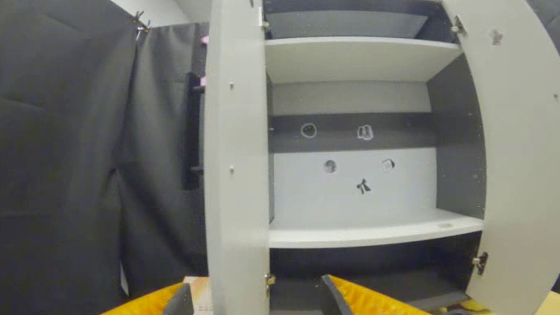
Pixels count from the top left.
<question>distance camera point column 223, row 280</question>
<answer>Roughly 210 mm.</answer>
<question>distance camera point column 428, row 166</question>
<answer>Roughly 745 mm.</answer>
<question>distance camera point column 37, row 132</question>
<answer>Roughly 570 mm.</answer>
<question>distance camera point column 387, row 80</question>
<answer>Roughly 761 mm.</answer>
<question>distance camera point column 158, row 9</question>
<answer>Roughly 1897 mm.</answer>
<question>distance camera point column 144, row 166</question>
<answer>Roughly 994 mm.</answer>
